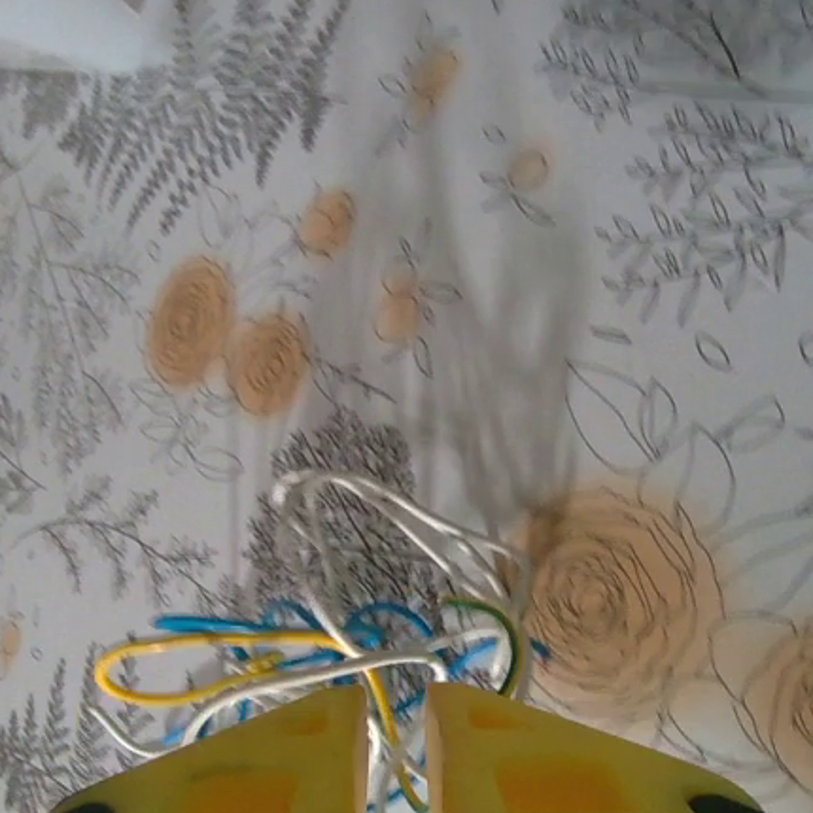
Which way and how far, horizontally and vertically, to line the fingers up with the white basket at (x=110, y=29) (cm)? Roughly is fine. Leave out the unit. Positive means right and down. [-9, -9]
How much more forward travel do the fingers need to be level with the white basket (cm)? Roughly is fine. Leave out the unit. 20
